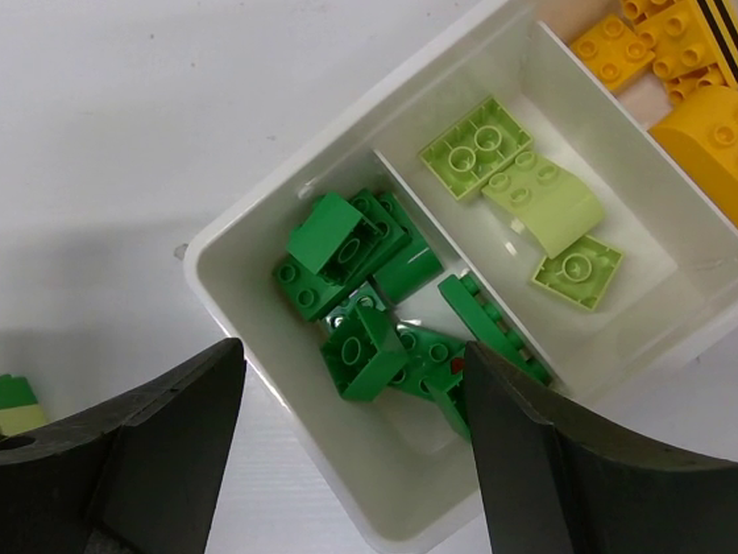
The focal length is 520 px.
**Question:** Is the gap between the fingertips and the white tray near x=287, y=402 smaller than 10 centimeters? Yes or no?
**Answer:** Yes.

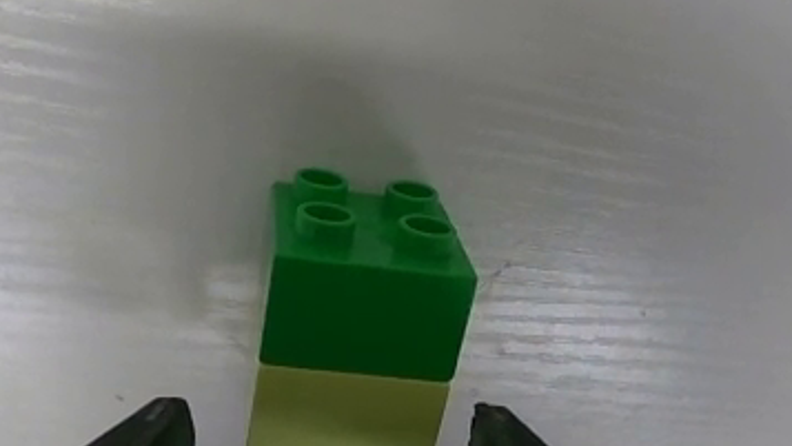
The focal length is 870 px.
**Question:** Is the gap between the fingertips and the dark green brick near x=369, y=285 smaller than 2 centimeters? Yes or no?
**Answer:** No.

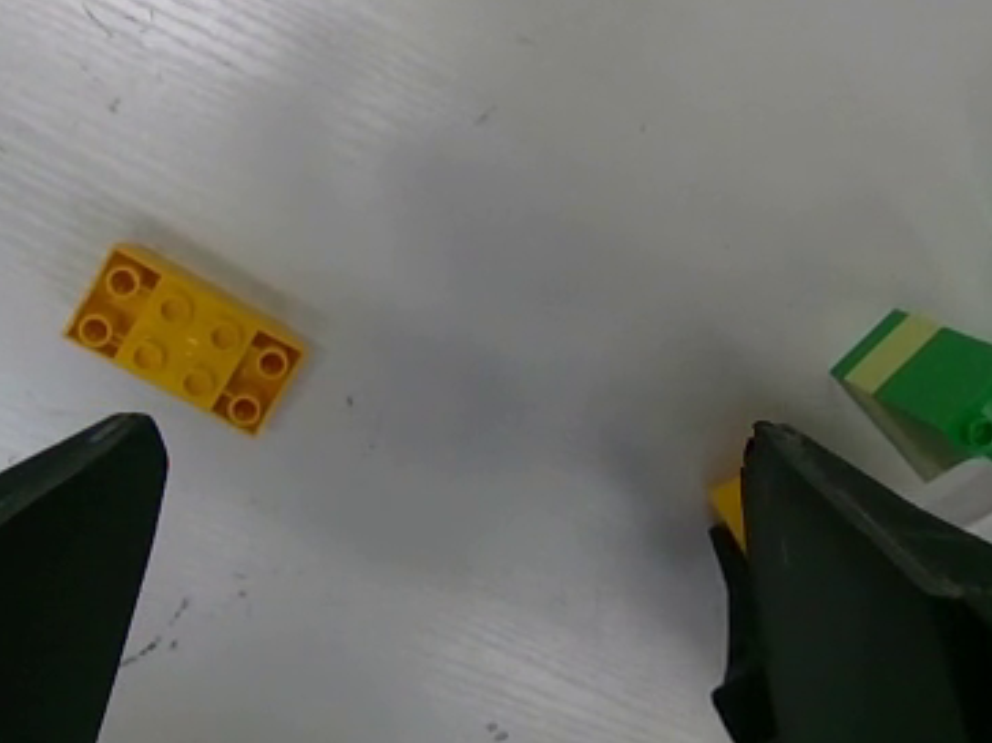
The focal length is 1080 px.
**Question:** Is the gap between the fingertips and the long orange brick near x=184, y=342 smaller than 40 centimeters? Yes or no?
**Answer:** Yes.

